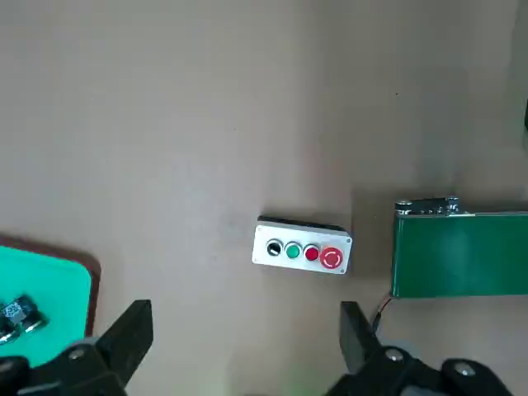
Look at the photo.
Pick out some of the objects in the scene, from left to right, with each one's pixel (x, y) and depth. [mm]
- green tray: [60, 289], 647 mm
- push button control box: [318, 247], 559 mm
- green rectangular box: [461, 254], 566 mm

